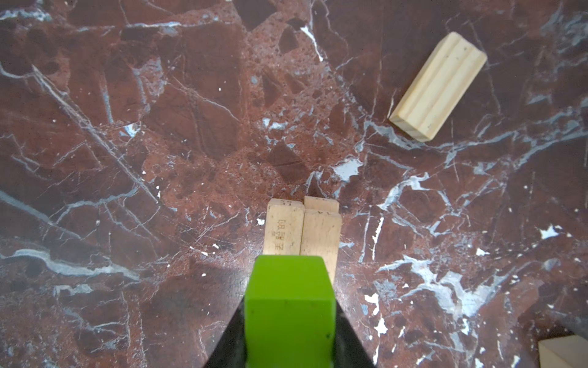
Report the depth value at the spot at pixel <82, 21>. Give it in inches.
6.4in
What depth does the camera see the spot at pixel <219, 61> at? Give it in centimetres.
15.8cm
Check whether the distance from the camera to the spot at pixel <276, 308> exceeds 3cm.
Yep
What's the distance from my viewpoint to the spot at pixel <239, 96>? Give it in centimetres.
16.0cm
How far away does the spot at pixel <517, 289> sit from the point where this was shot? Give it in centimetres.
16.1cm
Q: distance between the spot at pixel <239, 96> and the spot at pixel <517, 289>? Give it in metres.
0.258m
